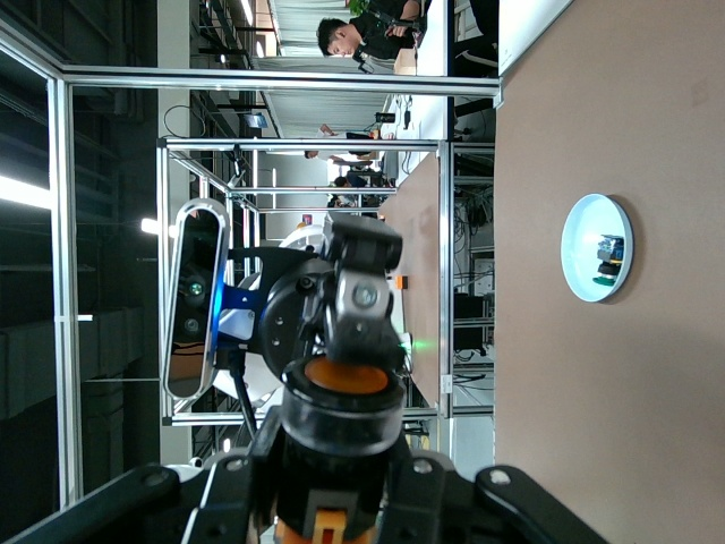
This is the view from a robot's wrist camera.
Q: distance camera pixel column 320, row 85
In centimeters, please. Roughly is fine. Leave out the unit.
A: 117
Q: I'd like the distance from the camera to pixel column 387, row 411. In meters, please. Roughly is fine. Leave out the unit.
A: 0.12
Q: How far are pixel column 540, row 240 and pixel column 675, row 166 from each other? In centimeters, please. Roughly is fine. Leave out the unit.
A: 39
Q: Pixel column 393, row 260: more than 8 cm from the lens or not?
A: yes
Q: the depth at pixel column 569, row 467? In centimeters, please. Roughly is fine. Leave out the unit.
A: 85
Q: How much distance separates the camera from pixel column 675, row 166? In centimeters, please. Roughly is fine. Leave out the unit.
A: 59
